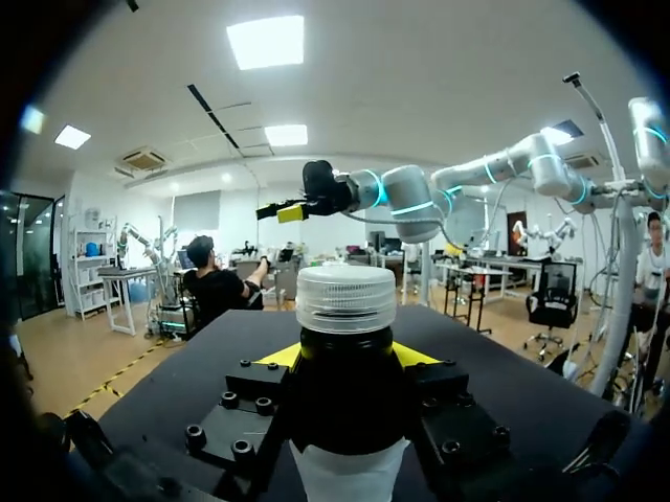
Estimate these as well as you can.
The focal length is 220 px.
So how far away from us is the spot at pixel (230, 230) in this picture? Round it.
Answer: Measured from the camera, the spot at pixel (230, 230) is 15 feet away.
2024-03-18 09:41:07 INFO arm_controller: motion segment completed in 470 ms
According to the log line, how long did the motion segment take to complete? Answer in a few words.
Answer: It took 470 ms.
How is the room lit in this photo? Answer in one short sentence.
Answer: The room is brightly lit by glowing ceiling panels.
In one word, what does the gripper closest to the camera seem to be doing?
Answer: Grasping
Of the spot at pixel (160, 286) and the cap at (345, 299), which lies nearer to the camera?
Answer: Comparing the spot at pixel (160, 286) and the cap at (345, 299), the smaller distance from the camera belongs to the cap at (345, 299).
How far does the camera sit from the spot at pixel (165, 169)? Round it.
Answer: The image puts the spot at pixel (165, 169) at a depth of 10 feet.
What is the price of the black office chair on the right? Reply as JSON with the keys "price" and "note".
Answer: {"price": null, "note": "The price can't be told from the photo."}
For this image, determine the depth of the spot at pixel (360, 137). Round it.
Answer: In this image, the depth of the spot at pixel (360, 137) is roughly 9 feet.
